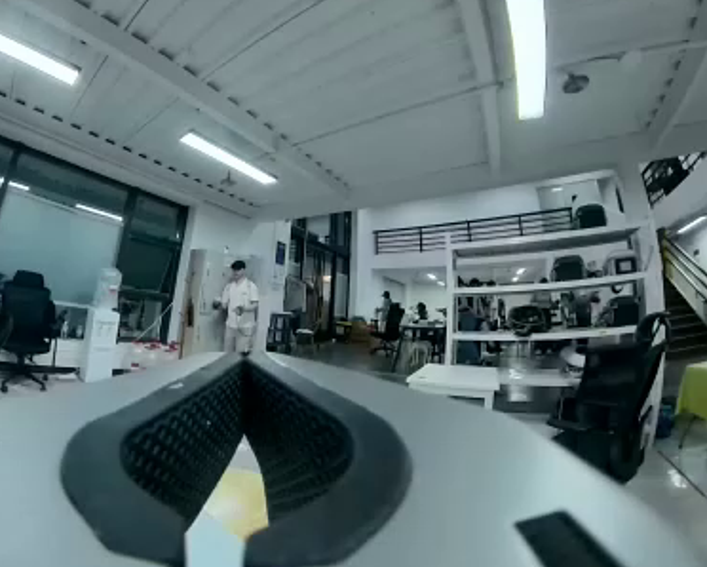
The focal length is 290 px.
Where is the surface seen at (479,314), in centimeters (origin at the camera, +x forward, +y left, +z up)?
(366.9, -151.9, -40.4)

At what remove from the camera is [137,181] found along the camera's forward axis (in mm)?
3633

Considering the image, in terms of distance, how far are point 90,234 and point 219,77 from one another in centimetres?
340.6

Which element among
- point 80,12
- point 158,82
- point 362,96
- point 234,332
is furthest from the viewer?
point 234,332

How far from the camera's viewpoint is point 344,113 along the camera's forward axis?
2954mm

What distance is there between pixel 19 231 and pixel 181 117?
10.268 ft

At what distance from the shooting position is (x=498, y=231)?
5.16 meters

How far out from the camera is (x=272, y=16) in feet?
5.15

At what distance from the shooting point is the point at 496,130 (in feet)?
10.46

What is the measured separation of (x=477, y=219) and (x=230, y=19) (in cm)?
497.9

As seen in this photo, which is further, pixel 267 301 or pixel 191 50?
pixel 267 301

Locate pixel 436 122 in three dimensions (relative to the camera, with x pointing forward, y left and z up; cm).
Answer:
(319.2, -108.6, 180.4)

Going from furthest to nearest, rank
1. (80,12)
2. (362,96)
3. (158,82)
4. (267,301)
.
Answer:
(267,301), (362,96), (158,82), (80,12)

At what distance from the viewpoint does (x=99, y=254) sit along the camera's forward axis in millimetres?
3395

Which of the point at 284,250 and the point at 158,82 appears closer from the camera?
the point at 158,82

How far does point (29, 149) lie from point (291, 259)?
5.36 meters

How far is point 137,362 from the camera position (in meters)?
3.52

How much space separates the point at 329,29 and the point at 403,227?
4.12 meters

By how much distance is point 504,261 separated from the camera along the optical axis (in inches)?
146.28

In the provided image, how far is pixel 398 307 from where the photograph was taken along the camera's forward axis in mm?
5976

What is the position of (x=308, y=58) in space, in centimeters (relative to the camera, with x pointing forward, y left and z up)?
(208.9, 26.4, 199.6)

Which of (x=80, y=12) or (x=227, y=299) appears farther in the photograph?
(x=227, y=299)

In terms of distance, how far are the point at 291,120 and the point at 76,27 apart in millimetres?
2489
